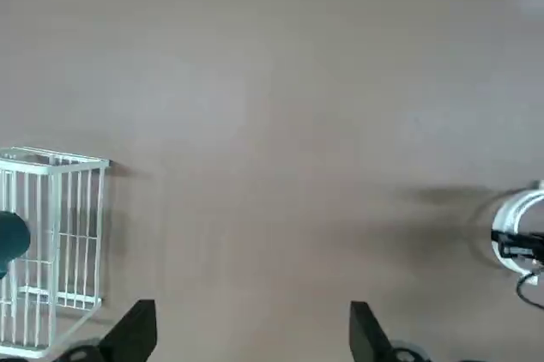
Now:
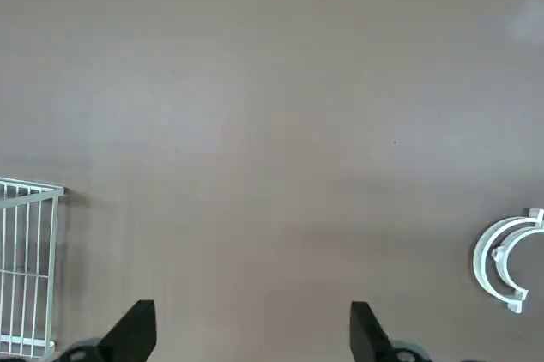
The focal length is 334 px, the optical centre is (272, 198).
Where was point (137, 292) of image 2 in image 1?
[173, 255]
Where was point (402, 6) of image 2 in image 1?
out of view
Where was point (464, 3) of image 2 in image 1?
out of view
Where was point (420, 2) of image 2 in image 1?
out of view
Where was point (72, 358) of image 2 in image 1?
on the gripper
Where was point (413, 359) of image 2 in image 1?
on the gripper
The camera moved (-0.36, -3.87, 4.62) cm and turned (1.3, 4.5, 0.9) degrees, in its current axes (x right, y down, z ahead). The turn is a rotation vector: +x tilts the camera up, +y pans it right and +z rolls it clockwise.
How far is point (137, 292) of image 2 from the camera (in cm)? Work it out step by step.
In image 1: (173, 255)
Lens distortion: small
With the camera's turn undone = (173, 255) rotated by (-1.3, -4.5, -0.9) degrees = (144, 266)
Shift in y = 266 − 292 = -26 px
Pixels from centre = 266 − 198 = 68 px
Depth = (focal length × move down − pixels from centre × move ahead) / shift = (334 × (-3.87) − 68 × 4.62) / (-26) = (-1292.58 − 314.16) / (-26) = -1606.74 / (-26) = 61.8 cm
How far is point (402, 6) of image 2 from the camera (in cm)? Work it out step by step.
In image 1: out of view, so can't triangulate
Depth by eye ≈ 56.0 cm
